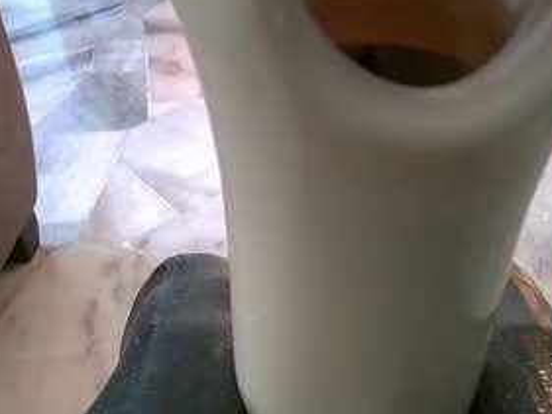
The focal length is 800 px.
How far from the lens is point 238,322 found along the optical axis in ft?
0.20

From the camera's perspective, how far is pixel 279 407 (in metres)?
0.06

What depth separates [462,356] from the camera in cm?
6.1

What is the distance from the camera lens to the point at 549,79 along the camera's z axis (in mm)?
75

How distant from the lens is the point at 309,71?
70 millimetres

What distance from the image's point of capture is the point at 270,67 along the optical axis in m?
0.07

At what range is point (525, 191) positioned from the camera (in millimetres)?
75

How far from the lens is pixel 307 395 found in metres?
0.06

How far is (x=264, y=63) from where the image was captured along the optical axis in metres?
0.07
